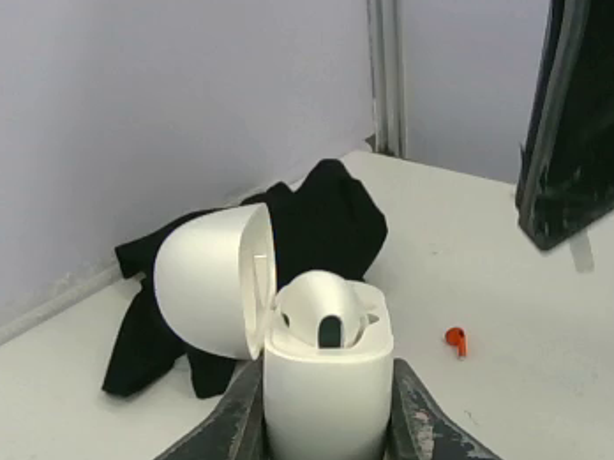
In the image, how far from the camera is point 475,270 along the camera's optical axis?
651mm

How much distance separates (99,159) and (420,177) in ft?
1.259

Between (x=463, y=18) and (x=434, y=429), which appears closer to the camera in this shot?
(x=434, y=429)

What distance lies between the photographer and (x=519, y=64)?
0.822 meters

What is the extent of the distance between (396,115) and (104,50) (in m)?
0.441

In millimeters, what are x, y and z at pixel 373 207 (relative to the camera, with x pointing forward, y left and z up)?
(578, -56, 19)

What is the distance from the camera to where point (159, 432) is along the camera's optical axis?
1.650 feet

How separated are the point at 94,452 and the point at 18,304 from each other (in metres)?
0.208

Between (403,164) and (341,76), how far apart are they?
0.140 meters

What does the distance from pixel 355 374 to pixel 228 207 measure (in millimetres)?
727

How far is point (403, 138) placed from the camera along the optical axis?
982mm

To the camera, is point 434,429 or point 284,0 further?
point 284,0

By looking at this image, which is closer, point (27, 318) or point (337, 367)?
point (337, 367)

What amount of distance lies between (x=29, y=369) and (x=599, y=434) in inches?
18.04

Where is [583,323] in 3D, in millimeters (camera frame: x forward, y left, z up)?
(561, -231, -78)

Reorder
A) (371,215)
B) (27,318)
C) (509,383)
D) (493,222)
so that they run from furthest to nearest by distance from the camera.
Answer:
(493,222) → (27,318) → (371,215) → (509,383)

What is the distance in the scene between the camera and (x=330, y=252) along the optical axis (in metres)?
0.557

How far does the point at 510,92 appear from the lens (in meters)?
0.844

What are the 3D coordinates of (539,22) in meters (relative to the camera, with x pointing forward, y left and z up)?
(0.788, -0.264, 0.236)

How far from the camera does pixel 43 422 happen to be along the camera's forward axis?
0.528m

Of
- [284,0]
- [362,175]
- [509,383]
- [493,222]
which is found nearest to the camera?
[509,383]

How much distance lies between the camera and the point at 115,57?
659 mm

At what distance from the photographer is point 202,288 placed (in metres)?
0.106
